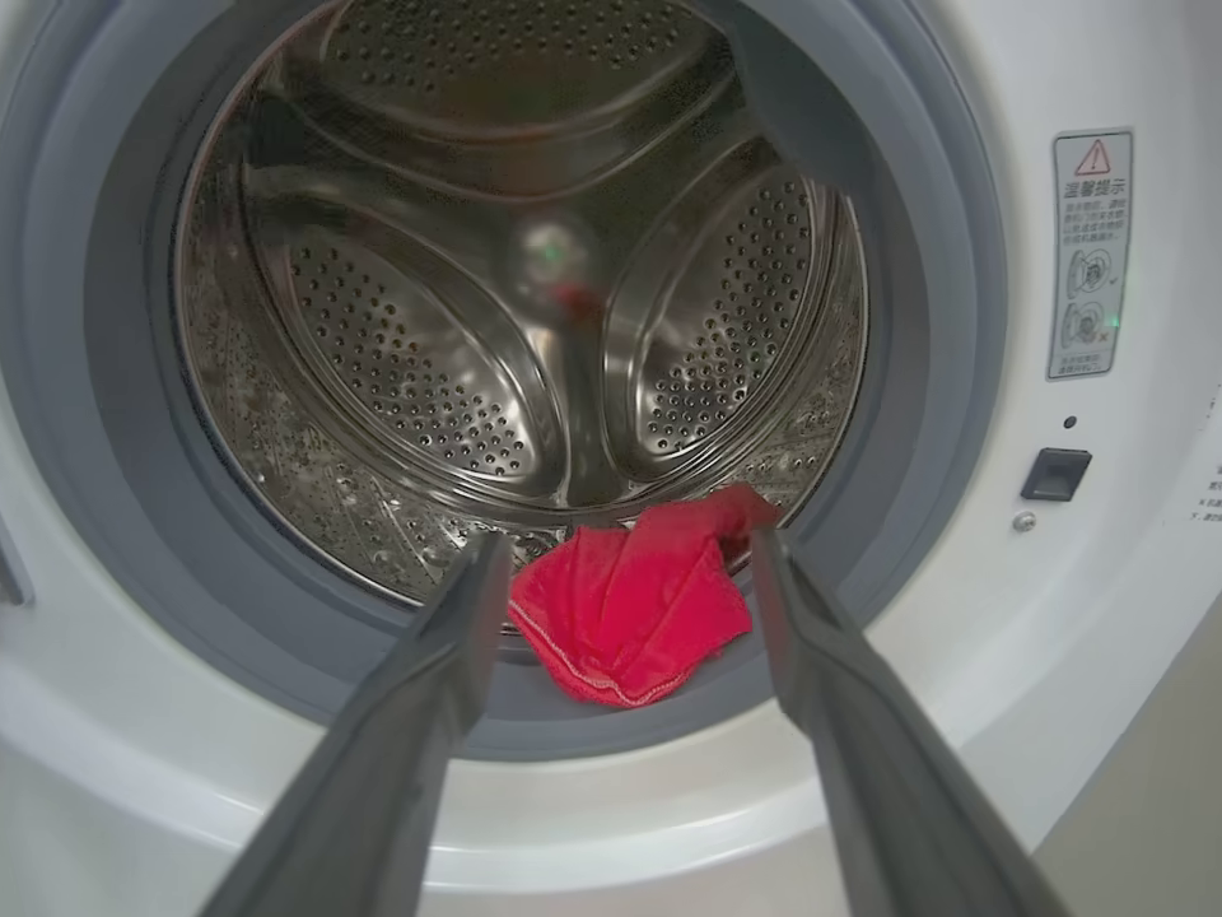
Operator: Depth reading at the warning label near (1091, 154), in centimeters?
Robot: 18.3
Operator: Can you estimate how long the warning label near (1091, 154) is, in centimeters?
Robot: 8.1
